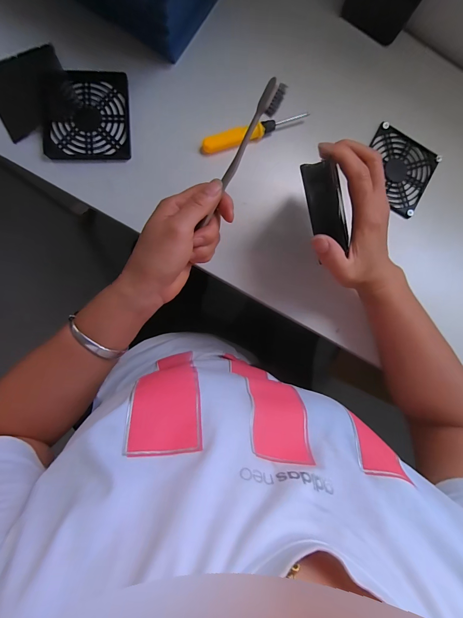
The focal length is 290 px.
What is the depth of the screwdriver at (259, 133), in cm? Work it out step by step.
Edge pixels: (199, 150), (308, 113)
True size across the view ≈ 14.0 cm
Apparent size = sqrt((308 - 199)^2 + (150 - 113)^2) = 115 px
Distance from the camera = focal length * true size / apparent size = 290 * 14.0 / 115 = 35.3 cm
